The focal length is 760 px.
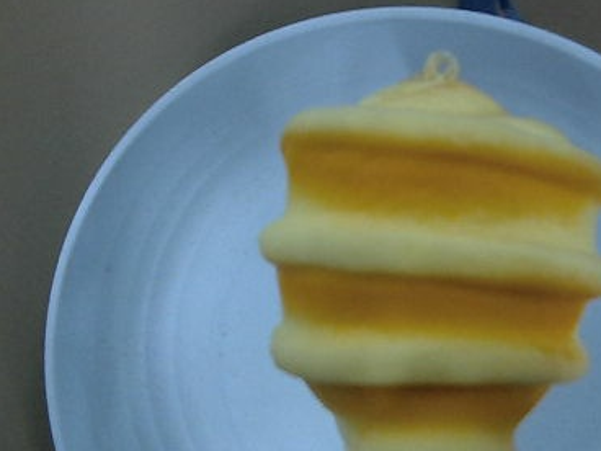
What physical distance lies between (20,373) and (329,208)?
0.168 metres

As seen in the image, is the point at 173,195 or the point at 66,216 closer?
the point at 173,195

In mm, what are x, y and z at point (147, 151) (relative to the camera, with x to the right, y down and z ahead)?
(-41, -20, 208)

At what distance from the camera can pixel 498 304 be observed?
0.409 ft

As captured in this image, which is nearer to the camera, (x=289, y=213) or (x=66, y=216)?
(x=289, y=213)

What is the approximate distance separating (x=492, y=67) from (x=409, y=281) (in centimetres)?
8.1

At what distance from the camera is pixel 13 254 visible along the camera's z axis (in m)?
0.251

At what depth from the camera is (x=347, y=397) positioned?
5.00 inches

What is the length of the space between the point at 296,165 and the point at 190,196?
0.095 metres

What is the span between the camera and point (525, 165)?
0.123 m

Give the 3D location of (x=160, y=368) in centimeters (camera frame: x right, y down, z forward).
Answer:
(-4.2, 4.3, 23.8)

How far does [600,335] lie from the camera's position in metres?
0.203

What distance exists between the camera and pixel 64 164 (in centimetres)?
24.1

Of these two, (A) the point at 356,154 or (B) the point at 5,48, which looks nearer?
(A) the point at 356,154

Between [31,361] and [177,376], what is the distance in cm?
5.2

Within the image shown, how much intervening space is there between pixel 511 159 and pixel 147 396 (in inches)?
6.08

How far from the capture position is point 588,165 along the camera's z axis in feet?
0.420

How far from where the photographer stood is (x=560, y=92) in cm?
18.0

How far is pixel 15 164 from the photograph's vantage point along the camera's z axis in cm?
24.5

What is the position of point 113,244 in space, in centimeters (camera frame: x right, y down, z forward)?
(-5.2, 0.5, 22.0)

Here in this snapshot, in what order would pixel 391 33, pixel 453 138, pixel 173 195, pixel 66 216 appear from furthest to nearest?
pixel 66 216
pixel 173 195
pixel 391 33
pixel 453 138

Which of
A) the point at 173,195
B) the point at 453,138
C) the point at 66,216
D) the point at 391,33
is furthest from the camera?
the point at 66,216
